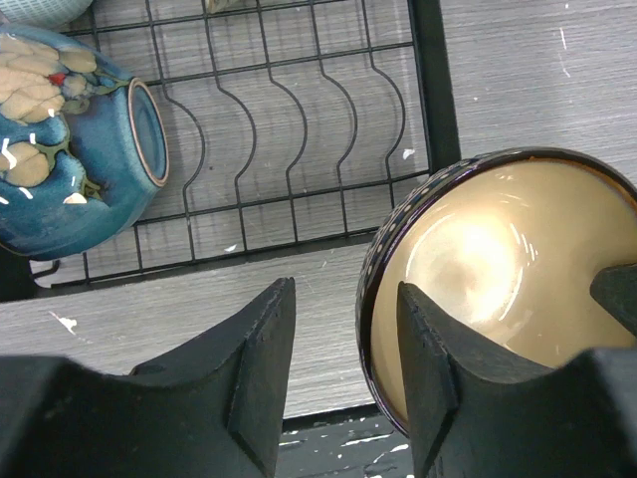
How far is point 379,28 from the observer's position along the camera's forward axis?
1.034 feet

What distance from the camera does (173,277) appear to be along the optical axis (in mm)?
324

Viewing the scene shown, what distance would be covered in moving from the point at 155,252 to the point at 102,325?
66mm

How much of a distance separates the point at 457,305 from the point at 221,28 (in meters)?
0.25

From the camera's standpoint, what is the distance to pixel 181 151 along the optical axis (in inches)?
12.52

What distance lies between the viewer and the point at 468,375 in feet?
0.22

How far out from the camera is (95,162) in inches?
8.18

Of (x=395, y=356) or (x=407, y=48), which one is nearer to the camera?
(x=395, y=356)

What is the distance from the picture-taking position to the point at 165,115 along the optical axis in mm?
315

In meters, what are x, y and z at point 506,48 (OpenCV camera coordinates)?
(0.144, -0.147, 0.320)

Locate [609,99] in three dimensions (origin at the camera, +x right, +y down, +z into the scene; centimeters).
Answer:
(23.3, -11.2, 32.6)

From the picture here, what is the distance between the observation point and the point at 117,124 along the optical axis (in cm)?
21.3

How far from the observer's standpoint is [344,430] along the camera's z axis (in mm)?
337

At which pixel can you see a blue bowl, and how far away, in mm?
[49,149], 195 mm

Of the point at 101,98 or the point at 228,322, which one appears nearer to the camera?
the point at 228,322

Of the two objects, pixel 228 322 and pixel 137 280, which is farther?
pixel 137 280

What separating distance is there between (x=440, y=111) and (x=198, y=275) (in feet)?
0.68

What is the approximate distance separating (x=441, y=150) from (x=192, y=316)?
0.21 m
